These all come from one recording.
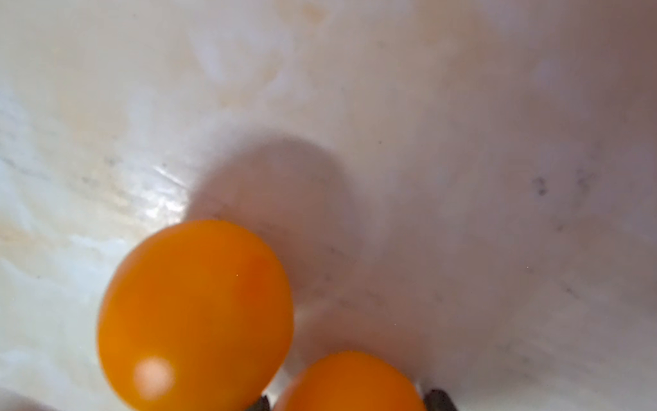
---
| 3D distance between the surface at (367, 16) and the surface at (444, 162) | 1.1 inches |
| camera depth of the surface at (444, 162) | 3.1 inches |
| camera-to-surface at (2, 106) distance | 3.5 inches |
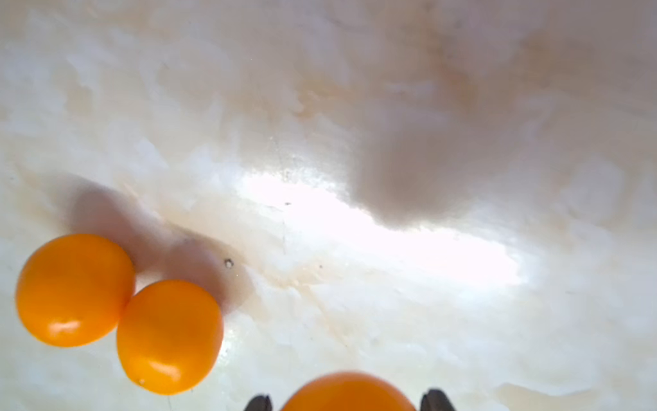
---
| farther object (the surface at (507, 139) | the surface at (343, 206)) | the surface at (343, 206) |
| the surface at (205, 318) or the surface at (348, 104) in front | the surface at (348, 104) |
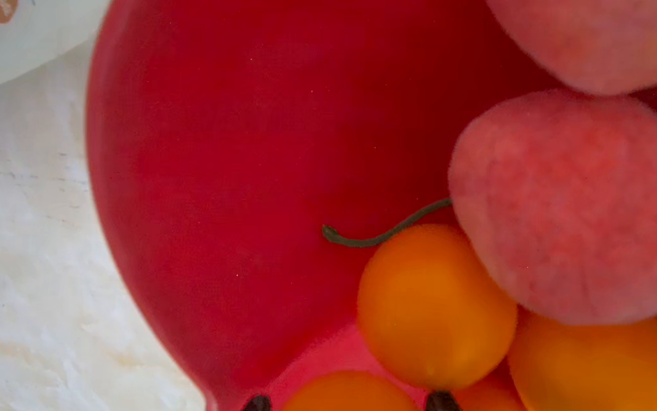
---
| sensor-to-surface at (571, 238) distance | 2.4 inches |
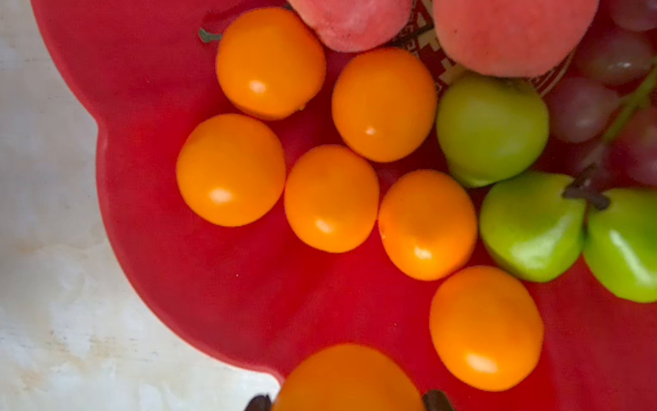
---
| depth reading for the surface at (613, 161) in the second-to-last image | 2.3 inches |
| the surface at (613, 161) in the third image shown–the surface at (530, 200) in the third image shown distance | 0.5 inches |
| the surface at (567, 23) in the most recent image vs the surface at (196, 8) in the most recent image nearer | the surface at (567, 23) in the most recent image |
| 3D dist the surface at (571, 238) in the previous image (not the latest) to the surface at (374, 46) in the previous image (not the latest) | 1.9 inches |
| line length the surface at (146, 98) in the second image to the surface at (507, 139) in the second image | 4.0 inches |
